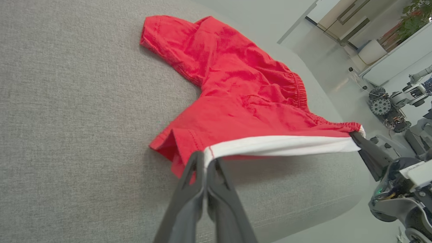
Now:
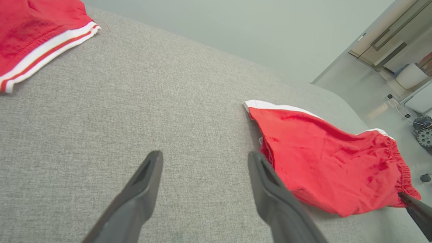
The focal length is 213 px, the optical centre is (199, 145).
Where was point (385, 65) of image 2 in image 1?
[349, 40]
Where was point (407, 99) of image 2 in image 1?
[366, 72]
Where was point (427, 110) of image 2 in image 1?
[383, 83]
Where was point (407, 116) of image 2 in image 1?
[364, 87]
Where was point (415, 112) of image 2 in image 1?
[372, 85]
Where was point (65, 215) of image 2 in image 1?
[52, 82]
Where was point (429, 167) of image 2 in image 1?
[379, 133]
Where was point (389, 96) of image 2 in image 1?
[350, 68]
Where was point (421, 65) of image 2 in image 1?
[382, 42]
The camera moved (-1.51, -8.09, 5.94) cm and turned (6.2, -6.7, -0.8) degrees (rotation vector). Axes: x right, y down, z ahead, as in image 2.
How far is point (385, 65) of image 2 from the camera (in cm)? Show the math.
Same point in image 1: (349, 40)
Lens distortion: too large to triangulate
Depth by eye ≈ 328.9 cm
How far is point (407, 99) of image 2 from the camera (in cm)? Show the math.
Same point in image 1: (366, 72)
Lens distortion: too large to triangulate
Depth by eye ≈ 259.5 cm
